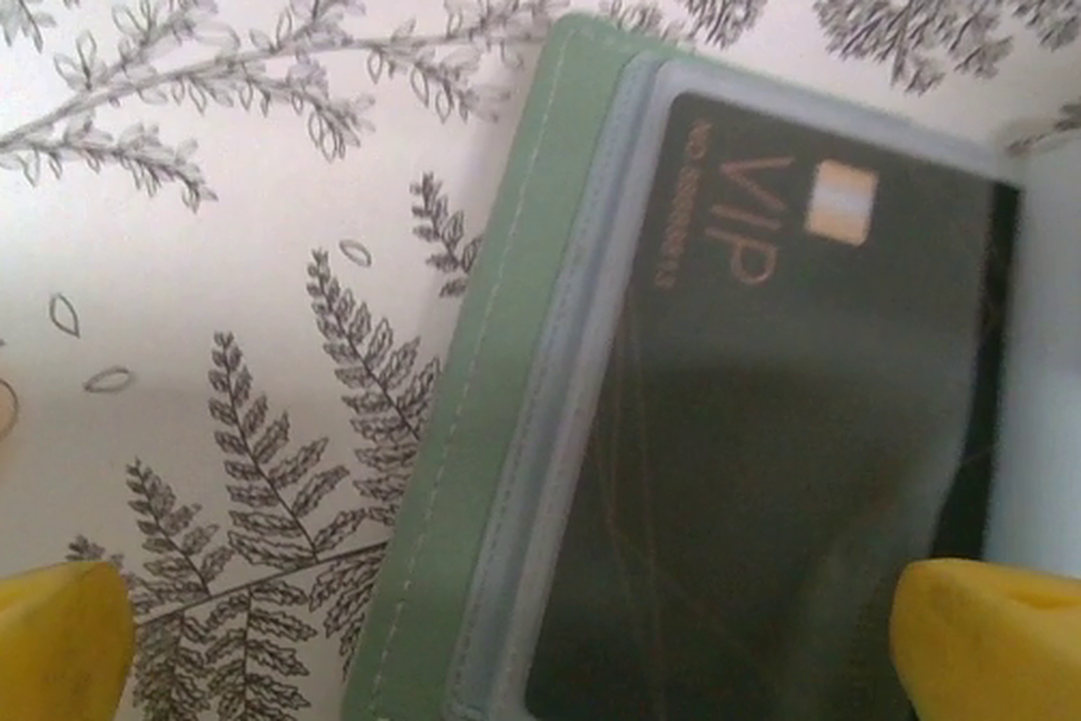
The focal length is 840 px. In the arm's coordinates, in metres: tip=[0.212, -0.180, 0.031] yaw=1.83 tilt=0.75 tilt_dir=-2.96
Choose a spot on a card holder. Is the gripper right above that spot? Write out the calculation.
Card holder: pixel (455, 481)
Spot straight below the gripper: (535, 589)
Offset right in the picture ≈ -0.010 m
Offset up in the picture ≈ 0.014 m
Picture right, in the arm's axes = (cos(yaw), sin(yaw)) = (cos(1.83), sin(1.83)) = (-0.256, 0.967)
Picture up, in the arm's axes = (-sin(yaw), cos(yaw)) = (-0.967, -0.256)
Move = offset right × picture right + offset up × picture up = -0.010 × (-0.256, 0.967) + 0.014 × (-0.967, -0.256) = (-0.011, -0.013) m
Target = tip + move = (0.212, -0.180) + (-0.011, -0.013) = (0.201, -0.193) m
Distance to move = √((-0.011)² + (-0.013)²) = 0.017 m
Lined up (within 0.02 m)? 0.017 < 0.02, so yes
